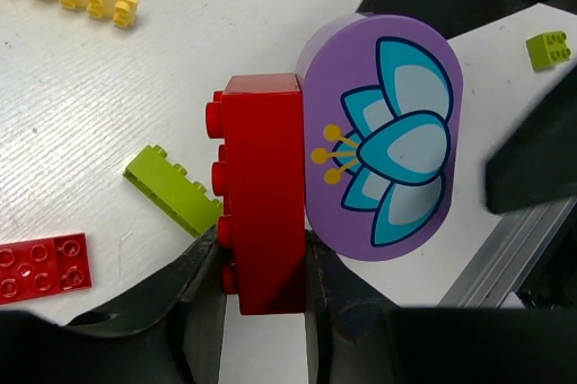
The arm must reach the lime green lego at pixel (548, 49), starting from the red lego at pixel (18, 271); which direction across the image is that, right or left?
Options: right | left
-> right
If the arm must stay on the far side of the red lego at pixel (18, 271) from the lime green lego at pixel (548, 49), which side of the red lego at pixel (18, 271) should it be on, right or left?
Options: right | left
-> left
